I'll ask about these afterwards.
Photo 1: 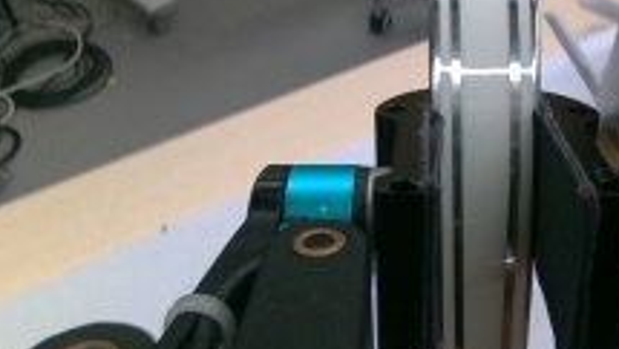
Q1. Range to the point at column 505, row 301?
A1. 0.3 ft

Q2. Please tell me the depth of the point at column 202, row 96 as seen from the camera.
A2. 4.6 ft

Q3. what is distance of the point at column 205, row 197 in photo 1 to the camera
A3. 1.2 ft

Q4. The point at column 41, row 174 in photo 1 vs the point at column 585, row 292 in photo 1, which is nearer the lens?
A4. the point at column 585, row 292 in photo 1

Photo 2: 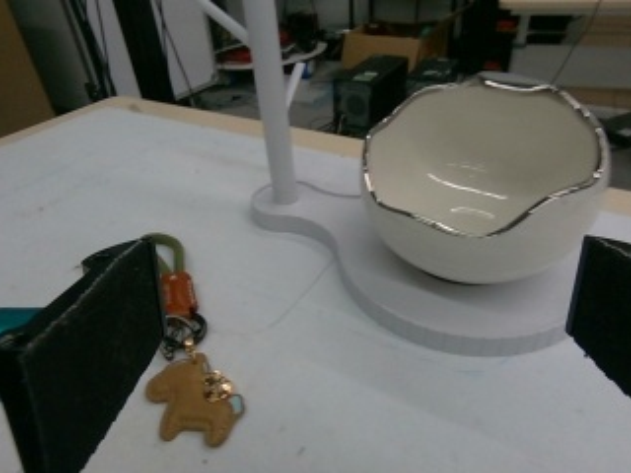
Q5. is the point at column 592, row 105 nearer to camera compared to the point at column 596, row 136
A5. no

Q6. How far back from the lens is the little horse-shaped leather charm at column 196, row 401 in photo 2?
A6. 0.7 ft

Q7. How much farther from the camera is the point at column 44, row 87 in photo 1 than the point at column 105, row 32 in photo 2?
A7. 0.7 ft

